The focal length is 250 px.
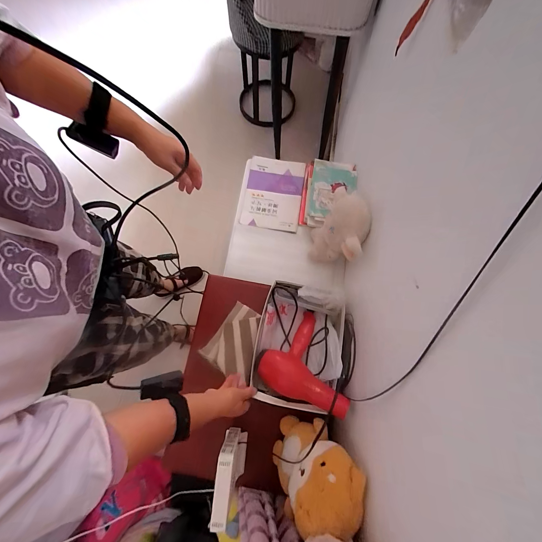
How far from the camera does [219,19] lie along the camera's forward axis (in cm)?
119.7

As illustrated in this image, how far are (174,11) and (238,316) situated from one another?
1.663 metres

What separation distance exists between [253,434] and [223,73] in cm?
174.9

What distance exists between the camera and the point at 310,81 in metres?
1.546

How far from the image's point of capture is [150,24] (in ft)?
4.537

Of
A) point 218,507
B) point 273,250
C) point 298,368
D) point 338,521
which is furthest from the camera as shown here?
point 273,250

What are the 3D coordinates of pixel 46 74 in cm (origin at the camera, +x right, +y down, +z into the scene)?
(-27.7, -24.3, 30.8)

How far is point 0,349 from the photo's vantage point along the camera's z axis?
0.612 ft

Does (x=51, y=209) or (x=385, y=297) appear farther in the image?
(x=385, y=297)

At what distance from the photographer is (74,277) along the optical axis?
0.922 ft

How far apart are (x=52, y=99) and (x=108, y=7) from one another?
5.196 ft

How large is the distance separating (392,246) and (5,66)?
27.96 inches

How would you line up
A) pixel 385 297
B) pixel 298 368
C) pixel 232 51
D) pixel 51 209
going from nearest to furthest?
pixel 51 209
pixel 298 368
pixel 385 297
pixel 232 51

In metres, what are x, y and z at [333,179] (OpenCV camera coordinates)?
(0.199, -0.290, 0.783)

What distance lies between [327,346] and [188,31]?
69.45 inches

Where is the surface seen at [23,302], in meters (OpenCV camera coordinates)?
(-0.207, 0.026, 0.206)

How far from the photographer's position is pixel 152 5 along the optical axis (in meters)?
1.302

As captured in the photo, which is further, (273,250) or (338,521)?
(273,250)

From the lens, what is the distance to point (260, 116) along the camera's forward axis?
146.1cm

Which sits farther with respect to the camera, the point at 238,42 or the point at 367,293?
the point at 238,42

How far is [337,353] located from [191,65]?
181.4cm

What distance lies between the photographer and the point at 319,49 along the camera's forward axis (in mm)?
1374

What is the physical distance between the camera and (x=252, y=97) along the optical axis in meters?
1.298
